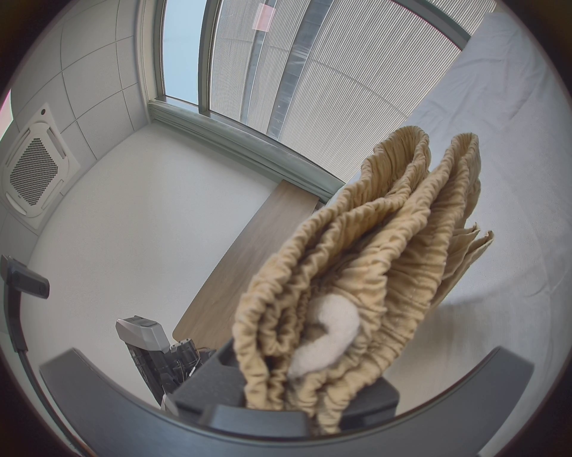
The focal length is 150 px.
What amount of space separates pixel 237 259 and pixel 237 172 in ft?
2.804

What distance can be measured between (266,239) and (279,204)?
0.339 m

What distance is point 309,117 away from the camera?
1002 mm

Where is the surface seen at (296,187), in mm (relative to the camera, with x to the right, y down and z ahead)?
(104, -383, 1411)

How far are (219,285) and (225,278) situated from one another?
61mm

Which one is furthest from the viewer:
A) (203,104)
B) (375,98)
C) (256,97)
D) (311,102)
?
(203,104)

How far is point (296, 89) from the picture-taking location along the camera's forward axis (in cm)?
87.2

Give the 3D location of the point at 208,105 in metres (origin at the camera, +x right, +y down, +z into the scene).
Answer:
(-0.817, -1.297, 1.251)

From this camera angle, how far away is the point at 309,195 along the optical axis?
1406 mm

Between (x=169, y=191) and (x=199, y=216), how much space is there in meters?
0.397

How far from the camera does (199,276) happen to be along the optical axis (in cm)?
90.7

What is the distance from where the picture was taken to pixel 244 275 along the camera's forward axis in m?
0.960

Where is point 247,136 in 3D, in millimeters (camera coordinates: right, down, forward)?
(-325, -790, 1187)

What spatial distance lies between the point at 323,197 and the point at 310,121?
25.60 inches

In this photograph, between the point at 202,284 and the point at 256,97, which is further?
the point at 256,97

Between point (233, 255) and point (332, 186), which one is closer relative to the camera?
point (233, 255)

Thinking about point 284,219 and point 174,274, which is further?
point 284,219

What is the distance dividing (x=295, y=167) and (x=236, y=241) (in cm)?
75.2

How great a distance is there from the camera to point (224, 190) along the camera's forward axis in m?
1.259

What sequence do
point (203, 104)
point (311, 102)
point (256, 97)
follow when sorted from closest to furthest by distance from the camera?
point (311, 102) → point (256, 97) → point (203, 104)

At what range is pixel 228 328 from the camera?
2.590 feet

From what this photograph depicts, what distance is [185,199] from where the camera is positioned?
1.114 meters

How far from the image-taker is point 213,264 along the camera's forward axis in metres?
0.971
